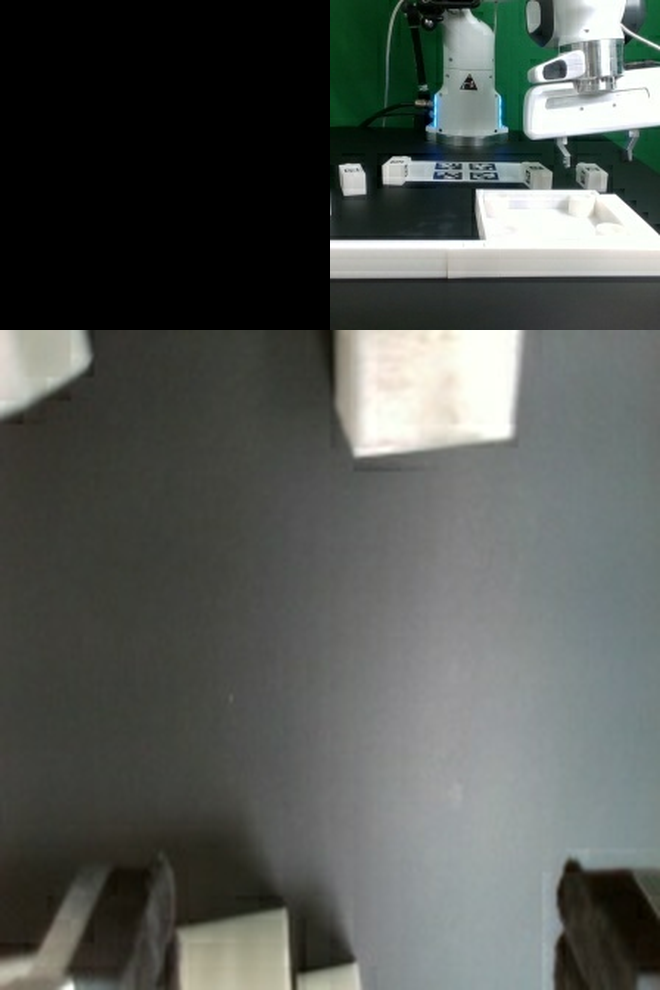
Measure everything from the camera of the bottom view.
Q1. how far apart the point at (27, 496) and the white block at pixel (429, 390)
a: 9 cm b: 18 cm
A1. a

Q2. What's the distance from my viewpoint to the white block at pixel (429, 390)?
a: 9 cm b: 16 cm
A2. a

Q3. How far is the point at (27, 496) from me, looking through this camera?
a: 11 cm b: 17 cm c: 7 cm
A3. a

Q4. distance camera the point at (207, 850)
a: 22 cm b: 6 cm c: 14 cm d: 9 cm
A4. c

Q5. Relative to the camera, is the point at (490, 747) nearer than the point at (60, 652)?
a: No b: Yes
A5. a

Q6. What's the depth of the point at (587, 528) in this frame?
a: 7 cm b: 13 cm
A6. b

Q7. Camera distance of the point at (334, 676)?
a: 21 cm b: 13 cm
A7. b

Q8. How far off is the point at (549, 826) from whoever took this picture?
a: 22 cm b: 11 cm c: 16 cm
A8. c

